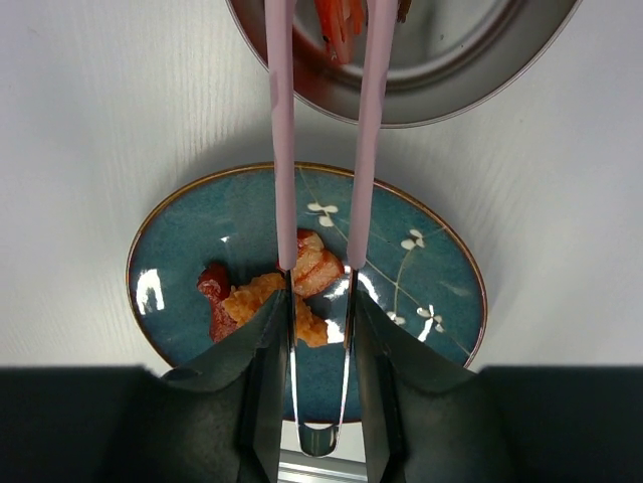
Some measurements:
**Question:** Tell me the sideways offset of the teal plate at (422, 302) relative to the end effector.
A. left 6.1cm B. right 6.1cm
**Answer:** B

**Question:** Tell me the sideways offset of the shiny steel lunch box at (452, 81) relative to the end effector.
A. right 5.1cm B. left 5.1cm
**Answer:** A

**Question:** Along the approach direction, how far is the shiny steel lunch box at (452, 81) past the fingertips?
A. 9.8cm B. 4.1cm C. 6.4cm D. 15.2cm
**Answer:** C

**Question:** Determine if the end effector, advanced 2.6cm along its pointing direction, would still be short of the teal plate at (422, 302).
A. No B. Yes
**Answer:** B

